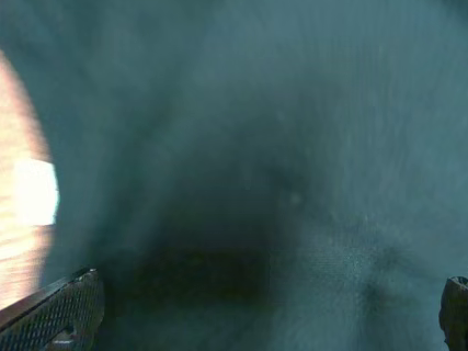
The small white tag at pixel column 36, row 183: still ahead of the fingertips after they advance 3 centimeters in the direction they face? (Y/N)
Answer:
Y
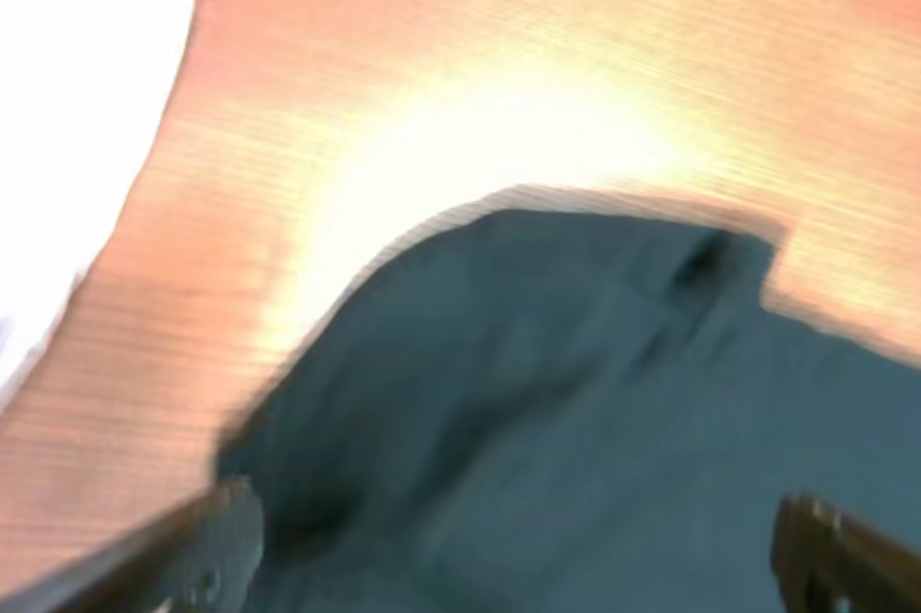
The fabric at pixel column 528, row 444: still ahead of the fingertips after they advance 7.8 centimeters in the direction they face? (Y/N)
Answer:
Y
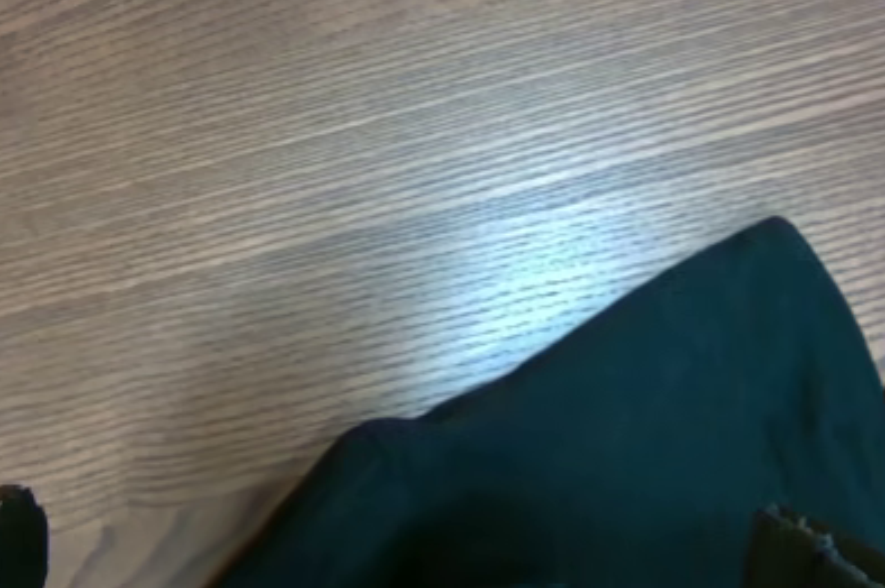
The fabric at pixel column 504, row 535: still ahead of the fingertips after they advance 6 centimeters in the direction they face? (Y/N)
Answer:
Y
